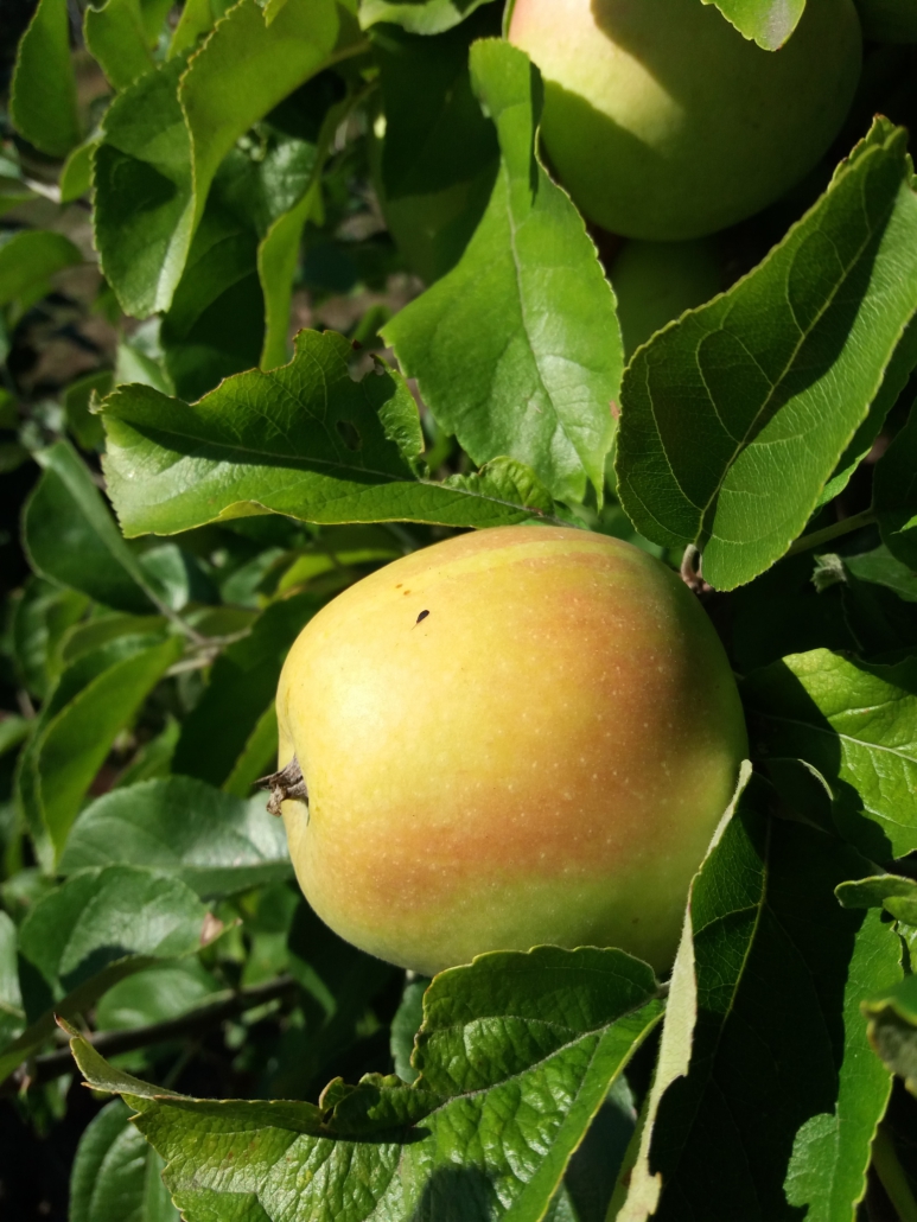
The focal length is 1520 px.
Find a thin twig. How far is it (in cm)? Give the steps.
Location: (833, 532)
Edges: (787, 553), (874, 514)
Apparent span = √((874 − 787)² + (553 − 514)²) = 95 px
Actual span ≈ 1.5 cm
Depth = focal length × actual span ÷ apparent span = 1520 × 1.5 ÷ 95 = 24.0 cm
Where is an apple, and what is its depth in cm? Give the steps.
Location: (505, 750)
Edges: (288, 835), (725, 662)
Apparent span = √((725 − 288)² + (835 − 662)²) = 470 px
Actual span ≈ 7.1 cm
Depth = focal length × actual span ÷ apparent span = 1520 × 7.1 ÷ 470 = 23.0 cm
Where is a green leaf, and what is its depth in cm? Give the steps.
Location: (519, 311)
Edges: (501, 43), (555, 494)
Apparent span = √((555 − 501)² + (494 − 43)²) = 454 px
Actual span ≈ 7.8 cm
Depth = focal length × actual span ÷ apparent span = 1520 × 7.8 ÷ 454 = 26.1 cm
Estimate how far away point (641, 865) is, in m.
0.225
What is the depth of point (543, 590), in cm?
23.6
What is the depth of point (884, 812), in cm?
22.3
